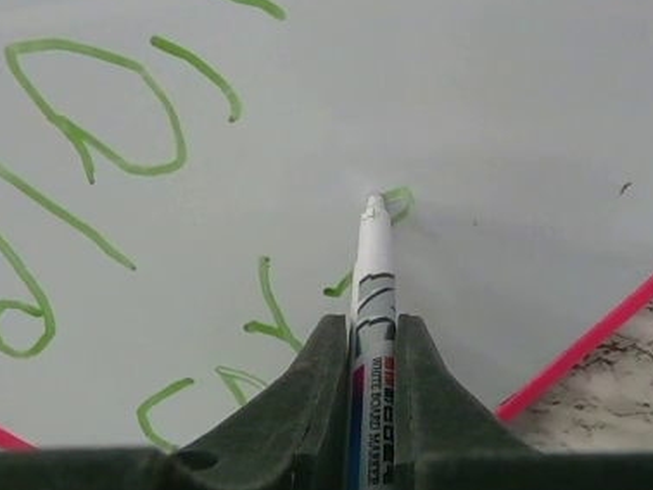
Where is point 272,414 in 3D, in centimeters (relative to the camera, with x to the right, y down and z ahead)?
(-0.7, 2.3, 9.2)

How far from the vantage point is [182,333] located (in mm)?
200

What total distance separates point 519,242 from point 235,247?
78 mm

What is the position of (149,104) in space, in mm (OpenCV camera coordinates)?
(-42, -34, 170)

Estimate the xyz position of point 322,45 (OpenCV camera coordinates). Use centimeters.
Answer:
(-0.1, -4.8, 16.3)

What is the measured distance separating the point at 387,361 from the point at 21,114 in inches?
4.31

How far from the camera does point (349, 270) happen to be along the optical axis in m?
0.191

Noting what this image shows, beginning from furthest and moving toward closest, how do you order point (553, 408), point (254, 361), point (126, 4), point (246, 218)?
1. point (553, 408)
2. point (254, 361)
3. point (246, 218)
4. point (126, 4)

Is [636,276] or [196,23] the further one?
[636,276]

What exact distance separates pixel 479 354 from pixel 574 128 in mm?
75

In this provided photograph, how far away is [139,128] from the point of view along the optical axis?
0.173 metres

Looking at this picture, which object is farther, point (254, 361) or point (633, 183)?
point (254, 361)

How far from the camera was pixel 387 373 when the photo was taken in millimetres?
122

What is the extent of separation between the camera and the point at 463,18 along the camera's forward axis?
0.525 feet

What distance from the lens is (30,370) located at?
0.206 metres

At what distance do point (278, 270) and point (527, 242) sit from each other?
0.070 m

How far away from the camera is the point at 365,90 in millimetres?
168

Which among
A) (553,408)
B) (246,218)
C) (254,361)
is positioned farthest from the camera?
(553,408)

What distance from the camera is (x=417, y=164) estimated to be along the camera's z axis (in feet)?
0.579

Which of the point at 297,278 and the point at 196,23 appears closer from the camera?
the point at 196,23

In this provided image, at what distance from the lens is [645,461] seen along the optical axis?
3.3cm

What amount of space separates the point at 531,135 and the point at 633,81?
0.029 m

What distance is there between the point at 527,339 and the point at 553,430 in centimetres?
4.7
